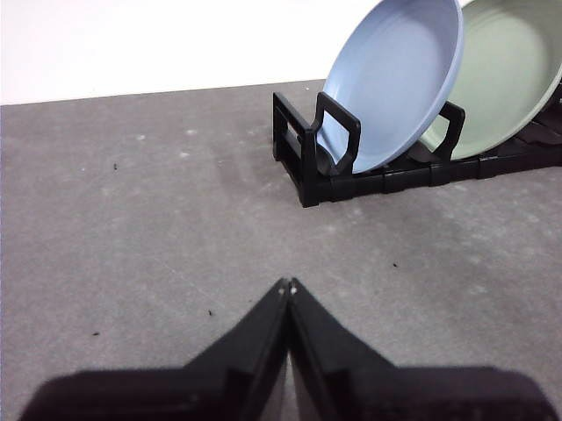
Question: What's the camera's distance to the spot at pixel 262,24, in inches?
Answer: It's about 27.0in away.

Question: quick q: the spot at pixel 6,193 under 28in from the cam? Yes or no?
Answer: Yes.

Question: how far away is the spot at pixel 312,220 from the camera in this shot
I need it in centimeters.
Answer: 36.5cm, roughly.

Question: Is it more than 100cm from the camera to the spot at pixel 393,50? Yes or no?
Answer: No.

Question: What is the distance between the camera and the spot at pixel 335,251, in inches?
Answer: It's 12.9in away.

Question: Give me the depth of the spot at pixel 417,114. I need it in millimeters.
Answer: 354mm from the camera.

